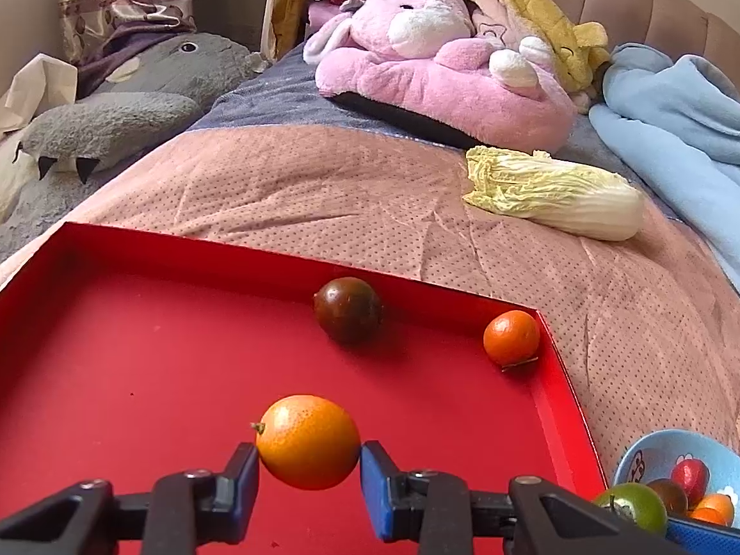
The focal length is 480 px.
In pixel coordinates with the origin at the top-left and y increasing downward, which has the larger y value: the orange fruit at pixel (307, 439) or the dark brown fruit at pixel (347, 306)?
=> The orange fruit
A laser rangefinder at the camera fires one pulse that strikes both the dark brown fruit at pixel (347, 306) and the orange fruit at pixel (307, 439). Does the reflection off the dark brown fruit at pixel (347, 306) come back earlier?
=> No
